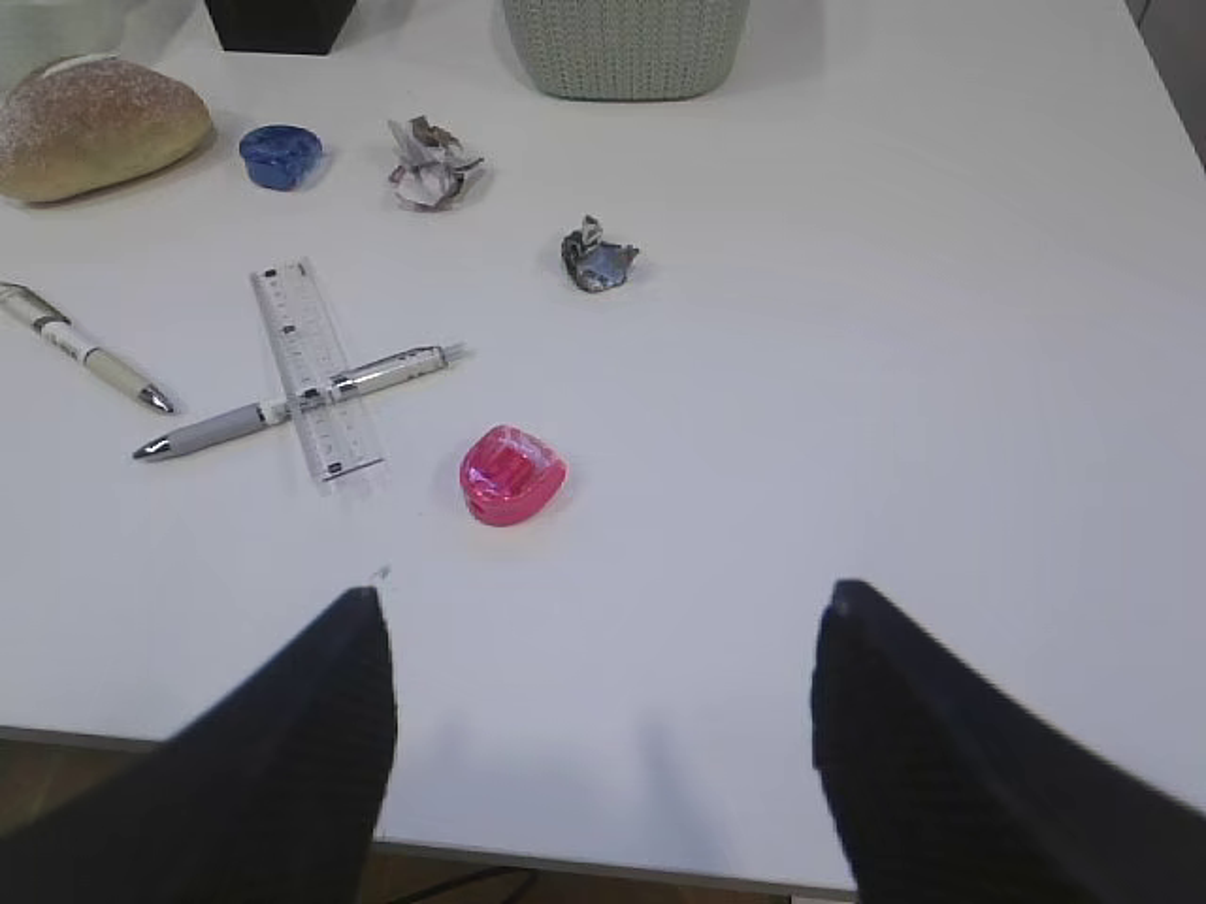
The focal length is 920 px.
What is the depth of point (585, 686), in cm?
33.5
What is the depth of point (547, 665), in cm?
34.0
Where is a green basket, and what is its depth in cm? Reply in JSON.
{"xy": [622, 46], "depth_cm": 51.8}
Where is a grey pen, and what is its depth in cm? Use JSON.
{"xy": [277, 409], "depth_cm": 40.9}
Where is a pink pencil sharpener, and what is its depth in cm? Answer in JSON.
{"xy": [511, 473], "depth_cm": 37.6}
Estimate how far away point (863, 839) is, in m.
0.102
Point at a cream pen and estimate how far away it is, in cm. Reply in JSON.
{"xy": [85, 347], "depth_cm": 43.4}
